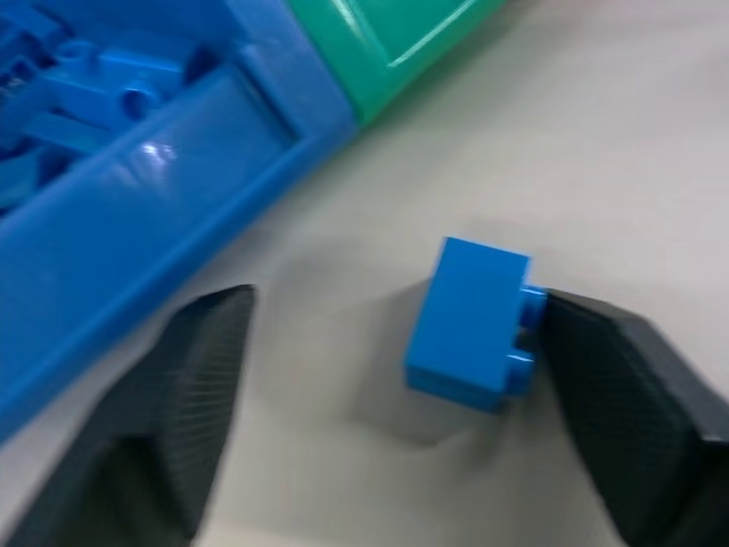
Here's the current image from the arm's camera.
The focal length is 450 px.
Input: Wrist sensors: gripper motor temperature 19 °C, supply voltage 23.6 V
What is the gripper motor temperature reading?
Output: The gripper motor temperature is 19 °C.
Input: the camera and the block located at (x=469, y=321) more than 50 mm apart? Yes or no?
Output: yes
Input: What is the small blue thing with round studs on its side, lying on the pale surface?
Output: A toy building brick
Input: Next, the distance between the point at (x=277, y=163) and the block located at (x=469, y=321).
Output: 48 mm
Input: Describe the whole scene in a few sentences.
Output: A small blue toy brick rests on a pale surface between two dark gripper fingers, with its studs facing the finger on the right. At the upper left is a blue bin holding more blue pieces. Part of a green object shows beside it at the top.
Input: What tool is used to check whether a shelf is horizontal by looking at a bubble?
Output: A spirit level
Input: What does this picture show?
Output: It shows a gripper's black fingers on either side of a small blue toy brick on a pale surface, near a blue bin of similar pieces.
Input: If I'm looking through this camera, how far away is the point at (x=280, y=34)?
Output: 80 mm
